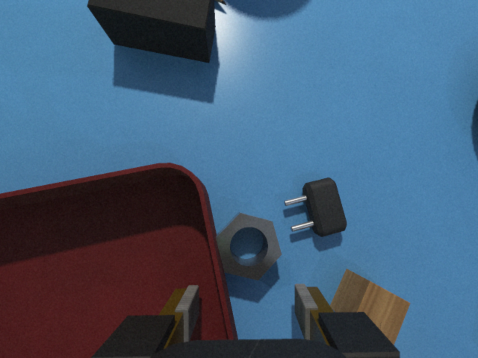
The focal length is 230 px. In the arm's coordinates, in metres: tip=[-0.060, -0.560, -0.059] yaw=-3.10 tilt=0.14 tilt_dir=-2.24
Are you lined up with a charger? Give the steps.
Charger: pixel (321, 207)
Where the gripper would land: (244, 290)
Gap right in the image ≈ 0.052 m
Gap up in the image ≈ 0.059 m
Image right, in the arm's axes = (cos(yaw), sin(yaw)) = (cos(-3.10), sin(-3.10)) = (-0.999, -0.042)
Image up, in the arm's axes = (-sin(yaw), cos(yaw)) = (0.042, -0.999)
Move = gap right × image right + gap up × image up = 0.052 × (-0.999, -0.042) + 0.059 × (0.042, -0.999) = (-0.049, -0.061) m
Goal = tip + move = (-0.060, -0.560) + (-0.049, -0.061) = (-0.109, -0.621) m
Length of the move = √((-0.049)² + (-0.061)²) = 0.078 m
Lined up (within 0.02 m)? 0.078 ≥ 0.02, so no
